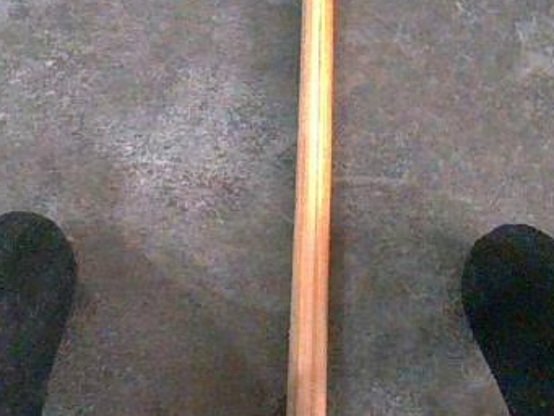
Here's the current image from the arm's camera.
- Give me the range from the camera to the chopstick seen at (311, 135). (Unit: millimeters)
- Roughly 114 mm.
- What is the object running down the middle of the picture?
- A thin wooden stick
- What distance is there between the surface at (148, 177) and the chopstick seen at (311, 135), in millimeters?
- Roughly 29 mm.
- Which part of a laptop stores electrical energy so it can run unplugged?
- The battery
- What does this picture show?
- A long, thin wooden stick runs from top to bottom over a mottled grey surface, between two dark, rounded gripper fingertips.
